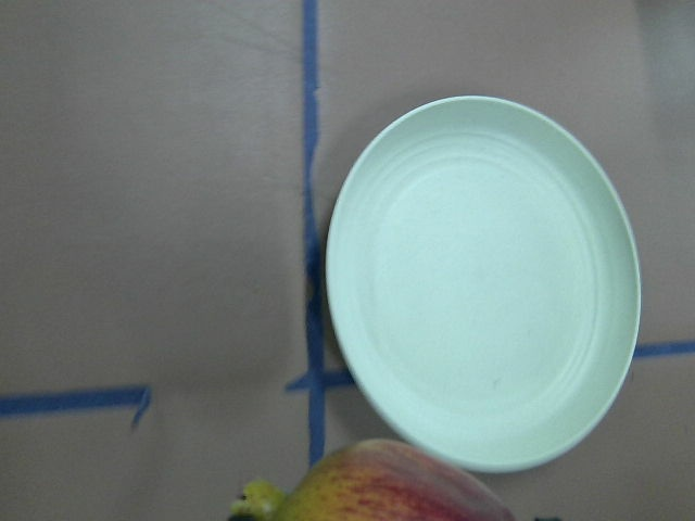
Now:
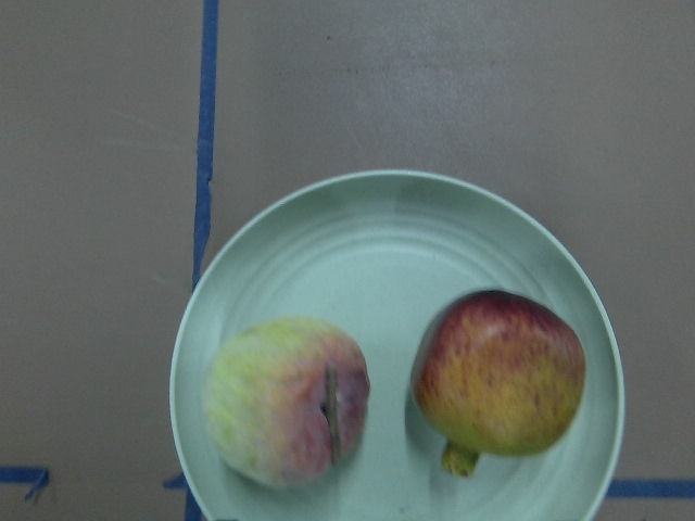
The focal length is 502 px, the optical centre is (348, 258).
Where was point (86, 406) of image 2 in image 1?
[193, 313]
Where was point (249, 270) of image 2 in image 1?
[377, 176]
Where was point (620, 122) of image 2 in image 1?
[612, 96]
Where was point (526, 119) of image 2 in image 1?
[557, 83]
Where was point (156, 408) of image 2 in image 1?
[274, 312]
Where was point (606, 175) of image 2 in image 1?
[606, 133]
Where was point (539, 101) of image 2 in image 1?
[564, 71]
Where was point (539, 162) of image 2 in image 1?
[567, 117]
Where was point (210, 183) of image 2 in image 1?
[315, 93]
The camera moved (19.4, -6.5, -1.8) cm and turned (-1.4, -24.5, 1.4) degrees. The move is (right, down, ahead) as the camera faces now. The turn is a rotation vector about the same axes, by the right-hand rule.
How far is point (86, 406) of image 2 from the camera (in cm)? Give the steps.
Same point in image 1: (193, 313)
Lens distortion: small
With the camera's turn undone = (193, 313) rotated by (1.4, 24.5, -1.4) degrees = (414, 300)
Parallax in x = 414 - 86 = 328 px
Pixels from centre = 414 - 348 = 66 px
Depth = (focal length × move right - pixels from centre × move ahead) / parallax = (502 × 19.4 - 66 × (-1.8)) / 328 = (9738.8 - (-118.8)) / 328 = 9857.6 / 328 = 30.1 cm
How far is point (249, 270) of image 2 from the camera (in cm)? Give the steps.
Same point in image 1: (377, 176)
Lens distortion: small
With the camera's turn undone = (377, 176) rotated by (1.4, 24.5, -1.4) degrees = (611, 148)
Parallax in x = 611 - 249 = 362 px
Pixels from centre = 611 - 348 = 263 px
Depth = (focal length × move right - pixels from centre × move ahead) / parallax = (502 × 19.4 - 263 × (-1.8)) / 362 = (9738.8 - (-473.4)) / 362 = 10212.2 / 362 = 28.2 cm
